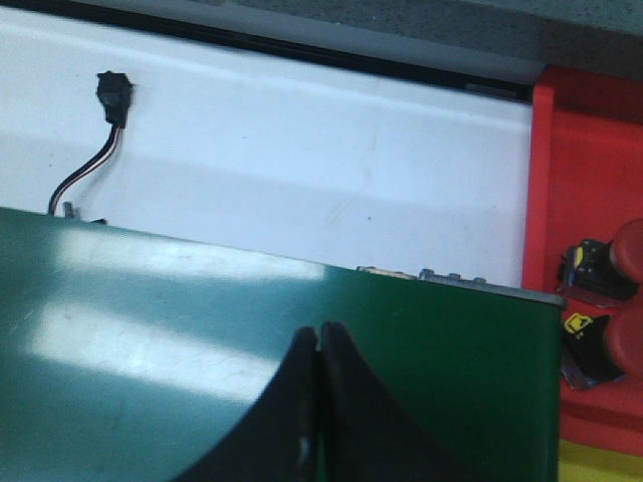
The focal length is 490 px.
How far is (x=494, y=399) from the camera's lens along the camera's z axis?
0.802 ft

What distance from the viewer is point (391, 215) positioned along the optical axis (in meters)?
0.347

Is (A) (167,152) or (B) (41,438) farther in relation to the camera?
(A) (167,152)

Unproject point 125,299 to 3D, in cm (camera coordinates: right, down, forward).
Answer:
(-9.9, 3.6, 25.6)

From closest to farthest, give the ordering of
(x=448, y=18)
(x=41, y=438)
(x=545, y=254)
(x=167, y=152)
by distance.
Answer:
(x=41, y=438)
(x=448, y=18)
(x=545, y=254)
(x=167, y=152)

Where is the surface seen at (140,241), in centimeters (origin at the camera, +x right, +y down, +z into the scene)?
(-9.5, 0.6, 26.5)

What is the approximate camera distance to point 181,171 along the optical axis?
0.353 meters

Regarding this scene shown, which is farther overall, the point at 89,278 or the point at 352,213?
the point at 352,213

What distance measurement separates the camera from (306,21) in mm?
345

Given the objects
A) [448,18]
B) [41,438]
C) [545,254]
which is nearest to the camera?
[41,438]

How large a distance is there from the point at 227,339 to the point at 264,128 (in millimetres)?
175

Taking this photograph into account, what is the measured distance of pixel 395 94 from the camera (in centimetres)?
37.7

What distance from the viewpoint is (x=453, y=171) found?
358 mm

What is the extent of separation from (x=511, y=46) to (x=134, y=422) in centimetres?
30.9

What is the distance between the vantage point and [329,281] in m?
0.261

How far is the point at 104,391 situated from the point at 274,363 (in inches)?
3.26

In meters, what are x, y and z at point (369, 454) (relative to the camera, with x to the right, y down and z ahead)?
(0.007, 0.030, 0.065)

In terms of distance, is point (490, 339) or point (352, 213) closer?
point (490, 339)

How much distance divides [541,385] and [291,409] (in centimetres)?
21.0

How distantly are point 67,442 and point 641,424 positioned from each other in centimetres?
32.1

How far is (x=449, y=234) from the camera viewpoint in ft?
1.126

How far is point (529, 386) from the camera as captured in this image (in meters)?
0.247

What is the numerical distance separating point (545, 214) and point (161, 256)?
0.234 m
